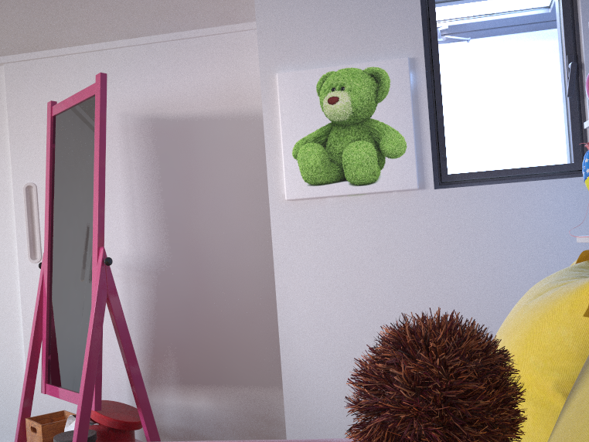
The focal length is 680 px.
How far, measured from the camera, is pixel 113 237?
286cm

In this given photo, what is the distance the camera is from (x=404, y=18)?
7.72ft

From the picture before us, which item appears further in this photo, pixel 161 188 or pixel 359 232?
pixel 161 188

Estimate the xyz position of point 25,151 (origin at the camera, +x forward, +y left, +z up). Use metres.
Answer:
(2.92, 1.17, 0.30)

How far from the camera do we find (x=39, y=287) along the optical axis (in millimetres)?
2610

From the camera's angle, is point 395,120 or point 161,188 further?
point 161,188

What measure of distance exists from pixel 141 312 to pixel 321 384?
896 mm

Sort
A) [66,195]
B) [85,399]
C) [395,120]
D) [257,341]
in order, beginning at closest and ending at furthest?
[85,399], [395,120], [66,195], [257,341]

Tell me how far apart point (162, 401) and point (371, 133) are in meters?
1.41

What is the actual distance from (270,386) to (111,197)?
103cm

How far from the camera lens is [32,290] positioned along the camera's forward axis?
2.90 meters

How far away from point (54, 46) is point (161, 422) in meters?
1.65

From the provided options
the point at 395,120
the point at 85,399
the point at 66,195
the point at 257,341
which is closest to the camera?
the point at 85,399

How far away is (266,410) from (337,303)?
68 cm

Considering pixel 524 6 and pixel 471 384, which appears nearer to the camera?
pixel 471 384

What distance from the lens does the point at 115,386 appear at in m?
2.84

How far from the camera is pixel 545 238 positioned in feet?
7.46

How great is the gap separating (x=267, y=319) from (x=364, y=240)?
2.07 feet

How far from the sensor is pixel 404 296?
7.64ft

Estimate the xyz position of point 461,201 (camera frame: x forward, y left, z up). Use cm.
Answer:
(231, -55, 6)

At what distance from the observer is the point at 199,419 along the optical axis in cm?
279

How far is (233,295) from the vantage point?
278 centimetres

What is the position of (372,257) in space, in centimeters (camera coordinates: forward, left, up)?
(235, -26, -13)
